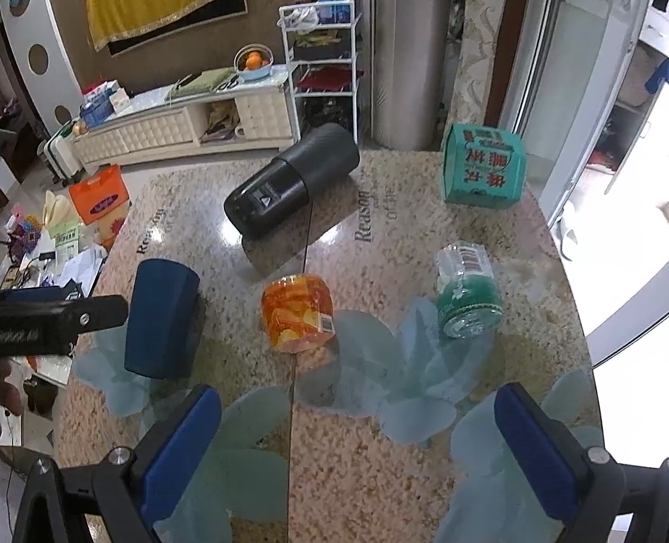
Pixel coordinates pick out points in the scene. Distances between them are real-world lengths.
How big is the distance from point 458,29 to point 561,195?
97.3cm

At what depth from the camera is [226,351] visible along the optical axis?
0.320 meters

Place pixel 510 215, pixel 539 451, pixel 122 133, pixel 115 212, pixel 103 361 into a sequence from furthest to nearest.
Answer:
pixel 122 133
pixel 115 212
pixel 510 215
pixel 103 361
pixel 539 451

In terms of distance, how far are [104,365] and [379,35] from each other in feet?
5.056

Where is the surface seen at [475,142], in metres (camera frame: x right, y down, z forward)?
(0.159, -0.152, 0.331)

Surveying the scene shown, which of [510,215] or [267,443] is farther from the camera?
[510,215]

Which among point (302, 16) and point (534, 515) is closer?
point (534, 515)

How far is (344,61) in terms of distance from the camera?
1260 millimetres

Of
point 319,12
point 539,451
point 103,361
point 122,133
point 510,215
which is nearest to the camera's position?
point 539,451

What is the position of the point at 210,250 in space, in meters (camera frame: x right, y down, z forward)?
(-0.160, -0.028, 0.399)

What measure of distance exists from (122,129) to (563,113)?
247.4cm

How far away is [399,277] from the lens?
13.85 inches

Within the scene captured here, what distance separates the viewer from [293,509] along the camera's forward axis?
22.8 centimetres

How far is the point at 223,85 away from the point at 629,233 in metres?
2.387

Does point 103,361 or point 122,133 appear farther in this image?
point 122,133

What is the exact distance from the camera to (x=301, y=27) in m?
1.136

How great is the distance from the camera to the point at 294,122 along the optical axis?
5.173 feet

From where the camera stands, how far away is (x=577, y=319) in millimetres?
300

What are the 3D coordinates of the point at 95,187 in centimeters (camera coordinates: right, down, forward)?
(-66.5, -24.0, 70.4)

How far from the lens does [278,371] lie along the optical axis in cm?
30.4

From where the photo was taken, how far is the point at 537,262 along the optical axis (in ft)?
1.140

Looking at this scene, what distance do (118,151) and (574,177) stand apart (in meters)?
2.484

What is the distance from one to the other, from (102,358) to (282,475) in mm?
269
